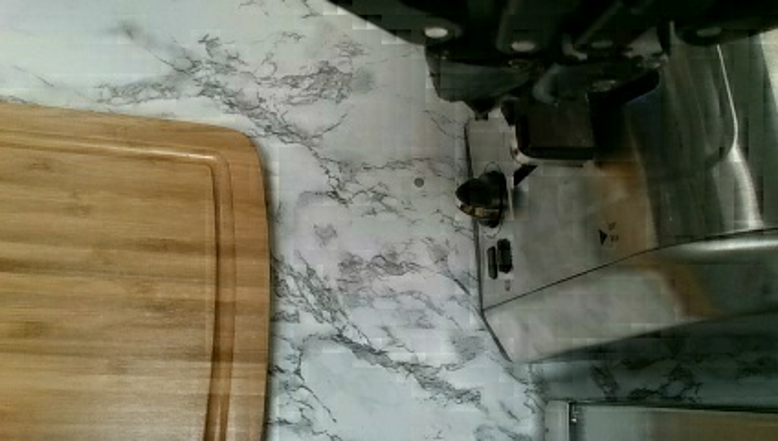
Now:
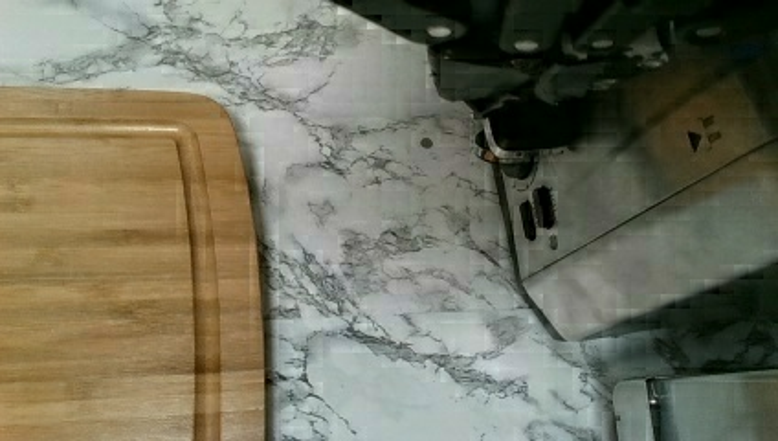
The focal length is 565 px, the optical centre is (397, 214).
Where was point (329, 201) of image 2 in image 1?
[332, 225]
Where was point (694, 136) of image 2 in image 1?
[602, 234]
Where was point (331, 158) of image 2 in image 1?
[337, 189]
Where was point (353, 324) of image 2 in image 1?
[342, 331]
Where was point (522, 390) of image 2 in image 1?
[475, 398]
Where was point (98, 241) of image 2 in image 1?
[141, 246]
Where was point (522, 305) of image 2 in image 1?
[483, 328]
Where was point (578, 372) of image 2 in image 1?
[524, 388]
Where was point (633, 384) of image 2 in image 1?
[560, 405]
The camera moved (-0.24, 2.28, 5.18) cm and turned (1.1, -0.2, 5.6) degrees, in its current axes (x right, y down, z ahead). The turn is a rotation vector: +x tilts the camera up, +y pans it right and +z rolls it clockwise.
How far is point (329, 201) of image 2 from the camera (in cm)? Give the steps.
Match in image 1: (332, 225)
Lens distortion: small
Corrected for the turn = (332, 225) rotated by (-1.1, 0.2, -5.6) degrees = (336, 242)
Shift in y = 242 - 201 = 41 px
Pixels from centre = 242 - 214 = 28 px
Depth = (focal length × move down - pixels from centre × move ahead) / shift = (565 × 2.28 - 28 × 5.18) / 41 = (1288.2 - 145.04) / 41 = 1143.16 / 41 = 27.9 cm
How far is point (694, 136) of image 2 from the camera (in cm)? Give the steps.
Match in image 1: (602, 234)
Lens distortion: small
Corrected for the turn = (602, 234) rotated by (-1.1, 0.2, -5.6) degrees = (606, 225)
Shift in y = 225 - 136 = 89 px
Pixels from centre = 225 - 214 = 11 px
Depth = (focal length × move down - pixels from centre × move ahead) / shift = (565 × 2.28 - 11 × 5.18) / 89 = (1288.2 - 56.98) / 89 = 1231.22 / 89 = 13.8 cm
